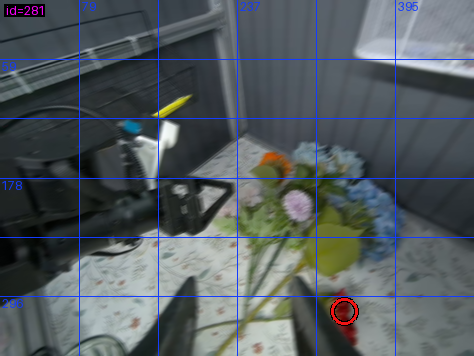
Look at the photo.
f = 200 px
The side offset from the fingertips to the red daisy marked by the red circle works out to 16.9 cm right.
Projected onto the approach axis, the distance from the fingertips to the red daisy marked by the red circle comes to 13.8 cm.
